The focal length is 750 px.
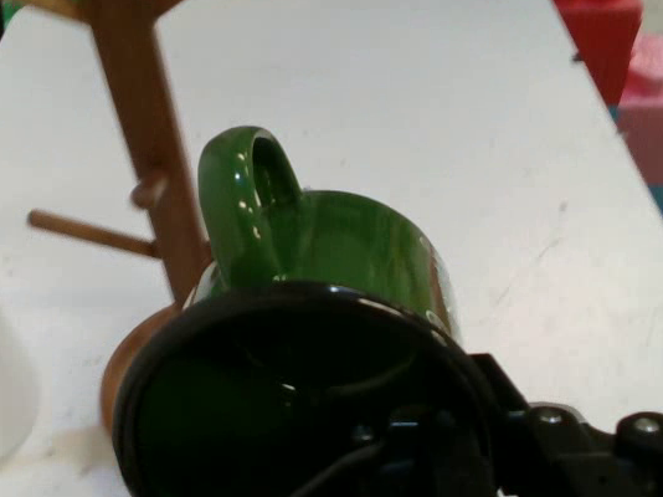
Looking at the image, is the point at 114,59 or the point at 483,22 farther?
the point at 483,22

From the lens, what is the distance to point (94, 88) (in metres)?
0.768

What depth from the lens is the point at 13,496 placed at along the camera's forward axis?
0.454 meters

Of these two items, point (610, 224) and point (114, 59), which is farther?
point (610, 224)

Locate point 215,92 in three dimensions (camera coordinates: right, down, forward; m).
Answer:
(-0.116, -0.155, 0.754)

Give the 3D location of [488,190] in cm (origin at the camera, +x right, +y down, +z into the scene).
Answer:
(12.9, -4.8, 62.1)

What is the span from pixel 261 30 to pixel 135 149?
21.74 inches

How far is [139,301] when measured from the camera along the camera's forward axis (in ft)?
1.837

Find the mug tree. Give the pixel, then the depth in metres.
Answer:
(144, 132), 0.314 metres

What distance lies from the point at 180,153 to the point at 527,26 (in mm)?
577

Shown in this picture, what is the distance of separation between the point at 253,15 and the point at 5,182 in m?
0.345

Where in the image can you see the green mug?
(306, 329)

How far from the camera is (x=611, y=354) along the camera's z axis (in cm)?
49.7

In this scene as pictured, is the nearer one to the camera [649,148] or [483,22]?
[483,22]

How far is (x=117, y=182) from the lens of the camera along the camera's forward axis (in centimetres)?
66.2

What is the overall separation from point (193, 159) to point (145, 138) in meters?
0.368

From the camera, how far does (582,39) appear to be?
3.383ft

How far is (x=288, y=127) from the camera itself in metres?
0.704

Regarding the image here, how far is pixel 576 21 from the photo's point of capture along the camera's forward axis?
101.0cm
